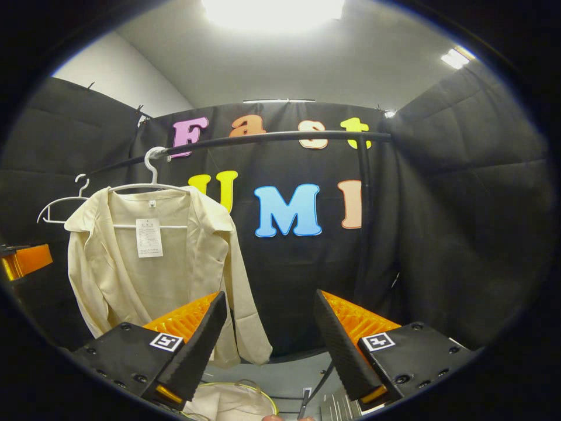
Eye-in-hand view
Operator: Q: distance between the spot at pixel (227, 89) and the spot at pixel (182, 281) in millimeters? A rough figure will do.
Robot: 2509
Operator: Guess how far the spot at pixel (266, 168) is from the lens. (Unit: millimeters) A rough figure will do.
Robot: 968
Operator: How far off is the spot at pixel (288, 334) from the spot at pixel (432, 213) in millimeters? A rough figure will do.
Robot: 1071
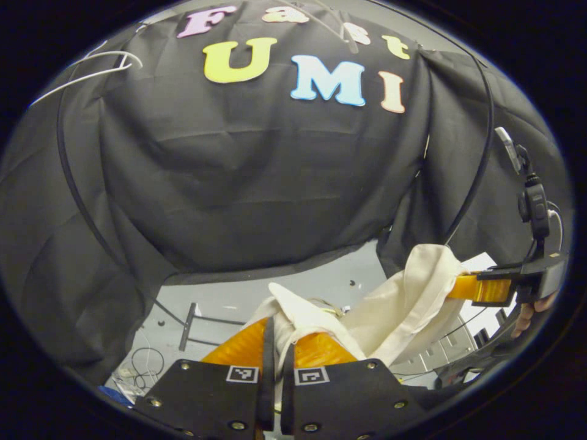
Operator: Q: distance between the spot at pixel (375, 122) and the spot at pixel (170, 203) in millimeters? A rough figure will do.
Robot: 1061
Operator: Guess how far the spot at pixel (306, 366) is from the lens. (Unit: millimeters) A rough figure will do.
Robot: 79
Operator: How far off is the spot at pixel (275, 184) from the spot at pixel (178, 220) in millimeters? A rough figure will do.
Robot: 485
